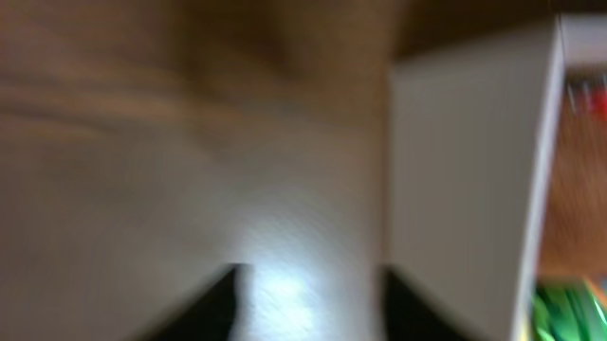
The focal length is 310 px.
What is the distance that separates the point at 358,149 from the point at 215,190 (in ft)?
0.29

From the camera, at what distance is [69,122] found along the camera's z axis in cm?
15.8

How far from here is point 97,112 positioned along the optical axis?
16.0cm

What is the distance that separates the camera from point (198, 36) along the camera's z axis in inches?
6.38

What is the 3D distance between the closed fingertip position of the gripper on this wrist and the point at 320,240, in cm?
10.2

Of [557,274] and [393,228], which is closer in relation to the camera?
[557,274]

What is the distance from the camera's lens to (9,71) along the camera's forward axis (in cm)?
15.0

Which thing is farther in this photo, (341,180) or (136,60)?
(341,180)

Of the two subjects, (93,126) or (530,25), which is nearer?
(93,126)

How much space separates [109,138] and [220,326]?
139 mm

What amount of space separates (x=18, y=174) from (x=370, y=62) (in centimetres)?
20.0

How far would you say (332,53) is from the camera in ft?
0.58

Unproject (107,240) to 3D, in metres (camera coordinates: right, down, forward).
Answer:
(-0.112, 0.039, 0.173)

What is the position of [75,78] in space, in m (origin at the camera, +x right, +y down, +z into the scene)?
(-0.117, -0.047, 0.155)

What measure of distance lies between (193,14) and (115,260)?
144mm

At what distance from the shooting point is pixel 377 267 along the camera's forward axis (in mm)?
209

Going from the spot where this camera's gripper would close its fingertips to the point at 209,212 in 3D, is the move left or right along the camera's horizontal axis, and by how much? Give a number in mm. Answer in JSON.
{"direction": "left", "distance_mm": 56}

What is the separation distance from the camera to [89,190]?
6.54 inches

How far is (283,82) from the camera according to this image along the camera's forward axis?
6.88 inches

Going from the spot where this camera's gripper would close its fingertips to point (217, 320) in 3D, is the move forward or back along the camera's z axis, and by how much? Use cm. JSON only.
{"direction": "back", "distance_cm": 3.0}

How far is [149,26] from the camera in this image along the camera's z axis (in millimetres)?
157

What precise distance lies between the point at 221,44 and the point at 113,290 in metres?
0.15

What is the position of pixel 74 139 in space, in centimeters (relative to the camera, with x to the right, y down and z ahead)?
(-12.2, -1.7, 16.0)

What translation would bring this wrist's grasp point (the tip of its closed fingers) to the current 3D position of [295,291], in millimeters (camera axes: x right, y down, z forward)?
(-6, 45, 105)

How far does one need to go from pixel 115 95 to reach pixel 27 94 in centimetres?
4.0
